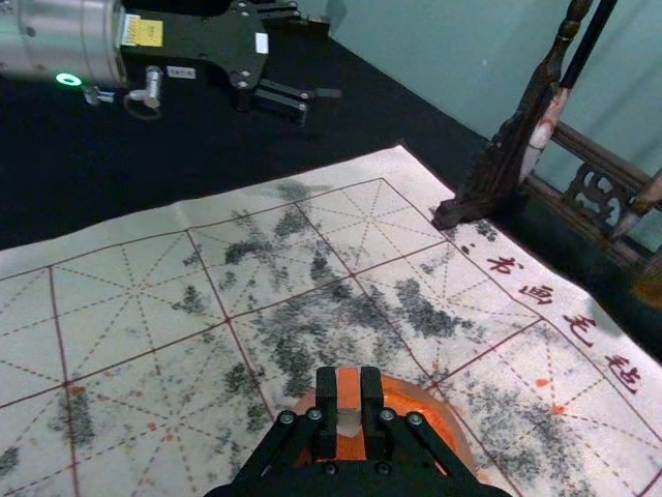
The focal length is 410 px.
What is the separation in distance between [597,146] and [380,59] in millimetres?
410

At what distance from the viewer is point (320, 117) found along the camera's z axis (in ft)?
1.599

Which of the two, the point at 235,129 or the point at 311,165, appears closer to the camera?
the point at 311,165

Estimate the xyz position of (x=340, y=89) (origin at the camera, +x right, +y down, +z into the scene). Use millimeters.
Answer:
(17, -215, 549)

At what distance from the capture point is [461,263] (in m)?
0.331

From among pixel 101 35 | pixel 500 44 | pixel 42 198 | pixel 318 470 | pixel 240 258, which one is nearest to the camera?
pixel 318 470

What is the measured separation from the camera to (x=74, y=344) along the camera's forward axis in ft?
0.833

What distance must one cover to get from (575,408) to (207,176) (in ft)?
1.125

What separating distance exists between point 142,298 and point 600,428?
0.980ft

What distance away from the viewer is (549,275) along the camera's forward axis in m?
0.324

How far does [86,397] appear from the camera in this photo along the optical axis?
0.232m

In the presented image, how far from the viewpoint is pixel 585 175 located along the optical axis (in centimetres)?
28.0

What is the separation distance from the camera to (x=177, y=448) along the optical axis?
0.709ft

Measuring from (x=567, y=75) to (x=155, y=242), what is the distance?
315 millimetres

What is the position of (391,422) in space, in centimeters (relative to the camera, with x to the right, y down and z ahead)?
(2.0, 5.6, 13.1)

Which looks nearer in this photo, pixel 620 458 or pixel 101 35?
pixel 620 458

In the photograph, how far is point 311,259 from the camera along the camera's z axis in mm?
322

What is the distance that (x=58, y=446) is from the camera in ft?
0.695

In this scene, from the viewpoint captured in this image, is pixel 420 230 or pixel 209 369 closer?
pixel 209 369

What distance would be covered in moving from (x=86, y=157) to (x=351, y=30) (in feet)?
1.486

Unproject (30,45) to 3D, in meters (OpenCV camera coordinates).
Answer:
(-0.182, -0.125, 0.247)

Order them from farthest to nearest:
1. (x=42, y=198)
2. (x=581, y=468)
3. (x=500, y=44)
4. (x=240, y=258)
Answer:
(x=500, y=44), (x=42, y=198), (x=240, y=258), (x=581, y=468)

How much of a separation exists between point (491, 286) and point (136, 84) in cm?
29.9
